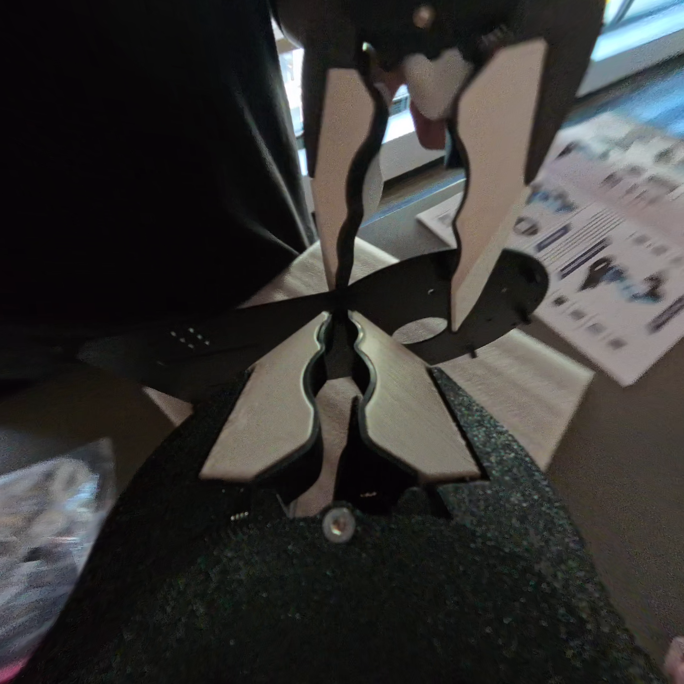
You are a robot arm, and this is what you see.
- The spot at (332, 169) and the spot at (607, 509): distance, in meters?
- 0.30 meters.
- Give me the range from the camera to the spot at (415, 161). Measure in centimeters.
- 204 centimeters.
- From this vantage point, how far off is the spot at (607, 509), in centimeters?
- 22 centimeters.
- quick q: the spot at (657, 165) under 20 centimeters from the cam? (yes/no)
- No.
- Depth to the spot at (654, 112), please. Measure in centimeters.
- 243 centimeters.
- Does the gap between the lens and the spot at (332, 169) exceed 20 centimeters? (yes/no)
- No.
